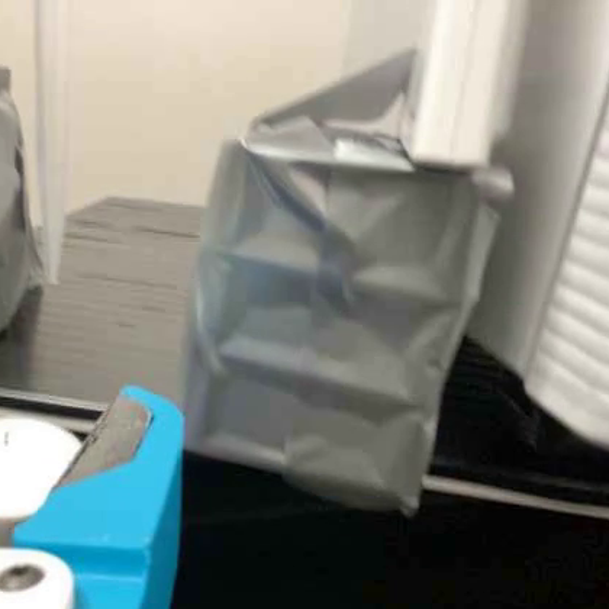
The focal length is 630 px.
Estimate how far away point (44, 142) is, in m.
0.20
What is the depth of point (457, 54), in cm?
16.7
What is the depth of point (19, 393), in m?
0.27
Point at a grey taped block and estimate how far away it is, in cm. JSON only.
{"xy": [340, 334], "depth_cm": 20.4}
